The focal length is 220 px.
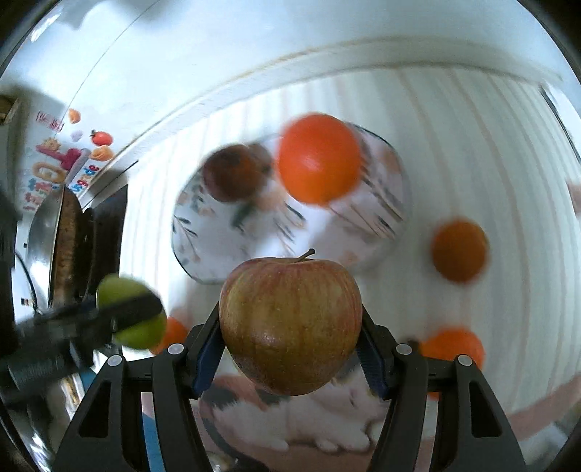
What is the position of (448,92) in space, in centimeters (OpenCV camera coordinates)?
(21.1, -20.5, 18.6)

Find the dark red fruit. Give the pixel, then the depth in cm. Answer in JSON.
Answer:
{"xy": [232, 176], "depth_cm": 20.1}

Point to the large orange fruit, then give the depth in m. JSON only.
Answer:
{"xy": [319, 158], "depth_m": 0.156}

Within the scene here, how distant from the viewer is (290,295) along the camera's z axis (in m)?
0.073

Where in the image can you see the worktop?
[472,153]

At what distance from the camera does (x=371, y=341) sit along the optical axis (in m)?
0.078

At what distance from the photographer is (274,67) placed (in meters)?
0.242

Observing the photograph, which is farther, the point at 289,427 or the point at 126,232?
the point at 126,232

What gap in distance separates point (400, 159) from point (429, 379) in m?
0.211

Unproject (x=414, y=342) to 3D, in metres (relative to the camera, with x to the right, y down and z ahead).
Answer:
(0.116, 0.088, 0.170)

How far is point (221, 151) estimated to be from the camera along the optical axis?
0.199 m

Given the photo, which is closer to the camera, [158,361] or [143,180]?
[158,361]

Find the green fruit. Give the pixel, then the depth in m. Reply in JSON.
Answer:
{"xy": [119, 289], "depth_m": 0.118}

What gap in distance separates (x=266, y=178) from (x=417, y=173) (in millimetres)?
165

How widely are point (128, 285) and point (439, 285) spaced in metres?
0.254

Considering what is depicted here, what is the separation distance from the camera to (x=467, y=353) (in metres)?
0.114

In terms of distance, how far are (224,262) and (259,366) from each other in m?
0.183

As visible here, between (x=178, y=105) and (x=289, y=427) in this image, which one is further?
(x=178, y=105)

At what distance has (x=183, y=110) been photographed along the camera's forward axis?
0.302 m

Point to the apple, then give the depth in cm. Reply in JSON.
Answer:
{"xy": [290, 325], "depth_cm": 6.9}

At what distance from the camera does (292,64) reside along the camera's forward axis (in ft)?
0.781

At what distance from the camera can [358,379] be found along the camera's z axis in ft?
0.597
